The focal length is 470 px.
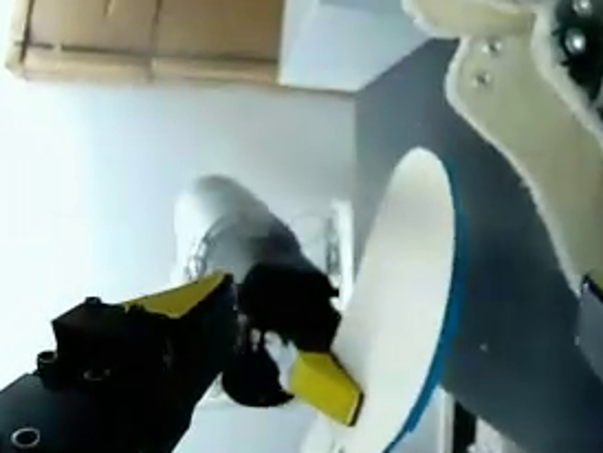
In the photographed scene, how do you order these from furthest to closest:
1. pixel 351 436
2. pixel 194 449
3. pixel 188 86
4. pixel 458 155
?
pixel 194 449, pixel 188 86, pixel 458 155, pixel 351 436

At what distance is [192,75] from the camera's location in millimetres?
1443

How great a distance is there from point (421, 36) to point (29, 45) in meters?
1.50

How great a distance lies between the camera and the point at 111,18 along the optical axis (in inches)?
54.76

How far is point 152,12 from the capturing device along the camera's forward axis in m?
1.40

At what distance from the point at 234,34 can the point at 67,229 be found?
3.061 feet

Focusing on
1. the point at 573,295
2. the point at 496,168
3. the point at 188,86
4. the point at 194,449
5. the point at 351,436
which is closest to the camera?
the point at 351,436

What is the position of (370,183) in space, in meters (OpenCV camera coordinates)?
(0.106, -0.066, 0.705)

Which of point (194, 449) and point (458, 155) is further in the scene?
point (194, 449)

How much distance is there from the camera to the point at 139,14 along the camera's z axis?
139.7 centimetres

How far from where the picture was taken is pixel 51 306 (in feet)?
5.21

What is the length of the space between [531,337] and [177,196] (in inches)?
56.86

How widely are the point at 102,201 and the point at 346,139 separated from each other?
924 mm

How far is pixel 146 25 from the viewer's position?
140.5 cm

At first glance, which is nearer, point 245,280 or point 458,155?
point 245,280

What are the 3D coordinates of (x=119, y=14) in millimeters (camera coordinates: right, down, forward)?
(-657, -669, 1392)

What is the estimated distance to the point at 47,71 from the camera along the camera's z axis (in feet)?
4.63

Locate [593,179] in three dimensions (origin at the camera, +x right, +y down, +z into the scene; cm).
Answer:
(13.1, -1.7, 18.1)

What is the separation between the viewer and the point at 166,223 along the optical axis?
1.61 metres

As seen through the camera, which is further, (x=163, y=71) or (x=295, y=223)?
(x=295, y=223)

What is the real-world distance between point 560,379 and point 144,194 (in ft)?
5.00

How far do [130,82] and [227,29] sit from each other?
1.261 ft

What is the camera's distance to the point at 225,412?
5.646 feet
